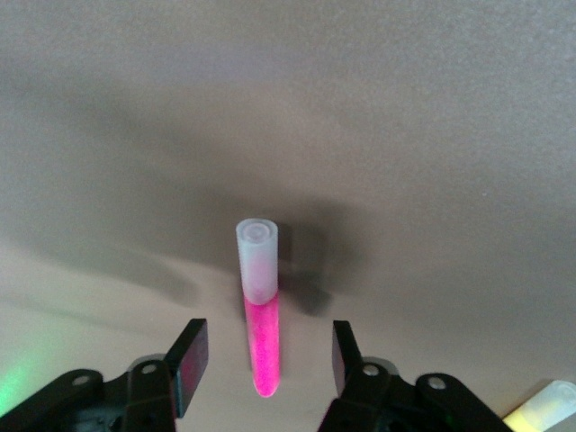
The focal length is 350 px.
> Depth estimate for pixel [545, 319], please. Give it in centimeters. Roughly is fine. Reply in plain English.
The camera sees pixel [545, 319] at a depth of 15 cm.
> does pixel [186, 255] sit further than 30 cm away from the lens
No.
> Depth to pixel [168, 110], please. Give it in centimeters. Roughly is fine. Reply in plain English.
Measured from the camera, pixel [168, 110] is 10 cm away.
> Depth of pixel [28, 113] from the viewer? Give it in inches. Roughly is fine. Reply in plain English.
The depth of pixel [28, 113] is 4 in.
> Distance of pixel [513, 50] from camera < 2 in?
No.
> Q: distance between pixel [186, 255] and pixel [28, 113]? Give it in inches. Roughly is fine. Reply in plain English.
The vector from pixel [186, 255] to pixel [28, 113] has a length of 3 in.
